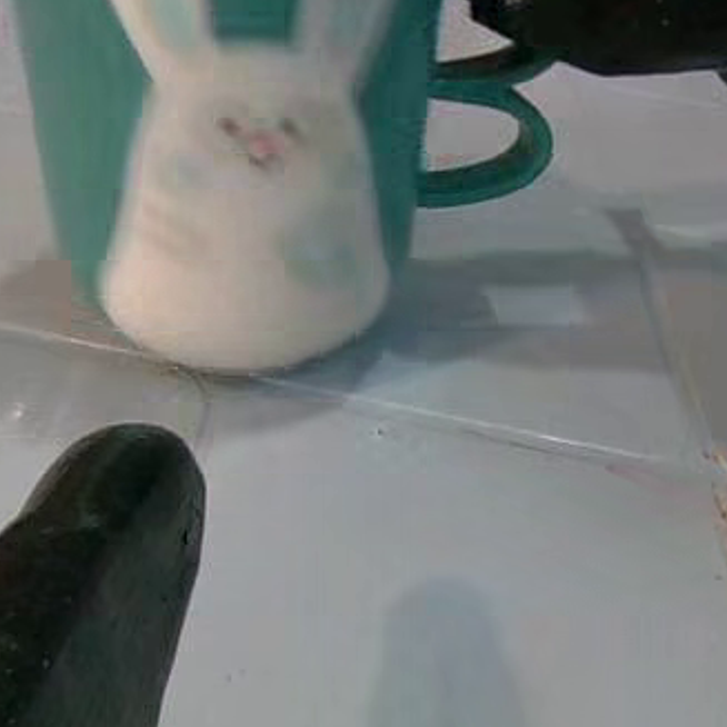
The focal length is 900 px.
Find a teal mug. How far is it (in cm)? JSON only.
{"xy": [236, 72], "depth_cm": 14.1}
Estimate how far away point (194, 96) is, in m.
0.144
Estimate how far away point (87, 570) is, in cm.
7.1
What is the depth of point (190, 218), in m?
0.161
